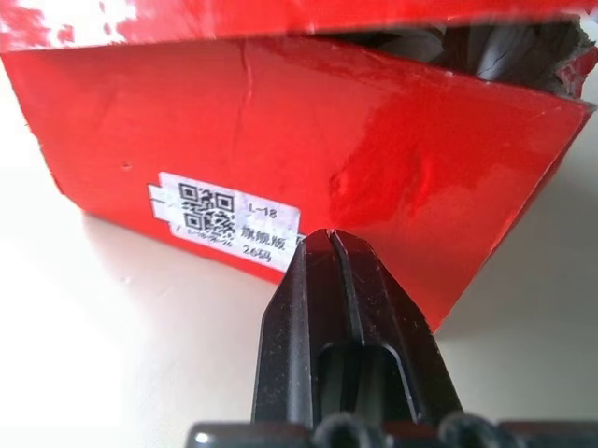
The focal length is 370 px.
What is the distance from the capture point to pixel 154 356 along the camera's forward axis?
0.338 ft

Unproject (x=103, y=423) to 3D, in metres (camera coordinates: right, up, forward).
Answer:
(-0.048, -0.049, 0.089)

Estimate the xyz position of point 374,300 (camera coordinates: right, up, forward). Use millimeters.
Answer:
(14, -14, 68)

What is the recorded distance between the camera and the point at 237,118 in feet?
0.289

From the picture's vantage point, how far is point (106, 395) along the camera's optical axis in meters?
0.094

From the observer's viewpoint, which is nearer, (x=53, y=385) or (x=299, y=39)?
(x=299, y=39)

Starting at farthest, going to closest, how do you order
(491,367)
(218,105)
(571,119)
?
(491,367)
(218,105)
(571,119)

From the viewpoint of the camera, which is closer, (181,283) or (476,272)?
(476,272)

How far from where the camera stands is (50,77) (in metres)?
0.098

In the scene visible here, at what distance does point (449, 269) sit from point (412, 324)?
0.124ft

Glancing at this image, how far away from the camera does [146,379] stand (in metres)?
0.098

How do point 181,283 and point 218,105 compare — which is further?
point 181,283

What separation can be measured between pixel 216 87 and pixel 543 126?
68mm

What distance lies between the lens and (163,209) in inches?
4.65

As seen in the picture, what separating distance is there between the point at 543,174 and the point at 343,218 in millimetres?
44

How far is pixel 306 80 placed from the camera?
7.6 cm

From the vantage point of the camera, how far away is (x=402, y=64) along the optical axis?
0.070m

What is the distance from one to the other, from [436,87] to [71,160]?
0.109 meters

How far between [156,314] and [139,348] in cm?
1.1

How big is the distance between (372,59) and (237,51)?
0.028 m

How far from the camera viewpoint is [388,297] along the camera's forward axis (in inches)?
2.74

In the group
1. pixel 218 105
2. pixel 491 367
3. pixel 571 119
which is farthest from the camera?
pixel 491 367

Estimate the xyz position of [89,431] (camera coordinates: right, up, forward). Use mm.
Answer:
(-51, -50, 88)
